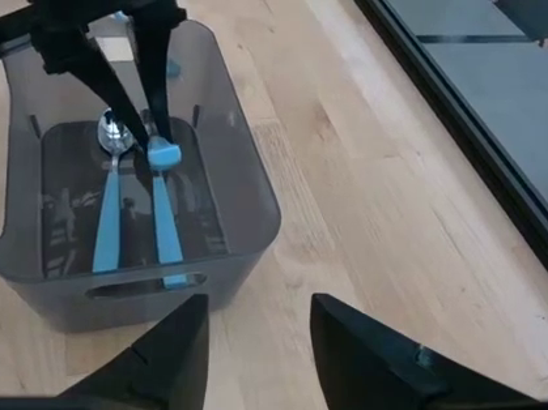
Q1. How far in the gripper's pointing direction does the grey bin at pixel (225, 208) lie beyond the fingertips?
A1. Approx. 18.7 centimeters.

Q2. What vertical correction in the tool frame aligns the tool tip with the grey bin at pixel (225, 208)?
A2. 2.9 centimeters down.

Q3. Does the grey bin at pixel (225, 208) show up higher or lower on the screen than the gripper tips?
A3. Higher.

